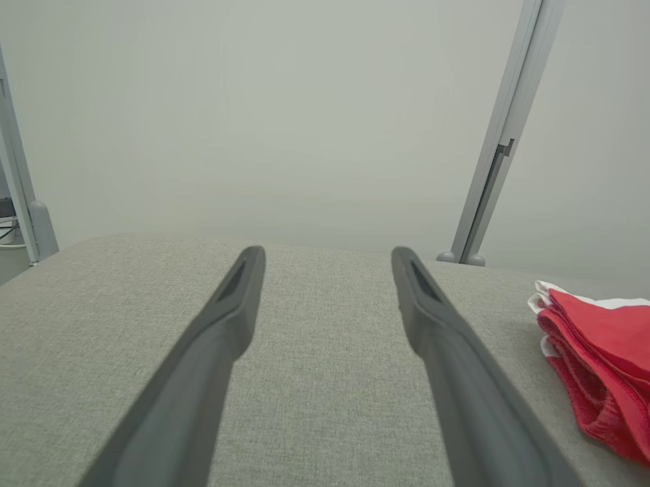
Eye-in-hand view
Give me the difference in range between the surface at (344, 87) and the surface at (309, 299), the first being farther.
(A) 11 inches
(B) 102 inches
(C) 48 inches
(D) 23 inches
A
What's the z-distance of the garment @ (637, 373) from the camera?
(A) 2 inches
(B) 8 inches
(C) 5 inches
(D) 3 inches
B
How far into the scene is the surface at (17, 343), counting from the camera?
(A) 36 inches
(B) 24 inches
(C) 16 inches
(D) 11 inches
D
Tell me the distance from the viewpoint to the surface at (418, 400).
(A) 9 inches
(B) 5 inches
A
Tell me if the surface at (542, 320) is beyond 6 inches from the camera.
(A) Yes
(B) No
A
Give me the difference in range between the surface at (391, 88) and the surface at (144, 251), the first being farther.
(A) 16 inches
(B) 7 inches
B
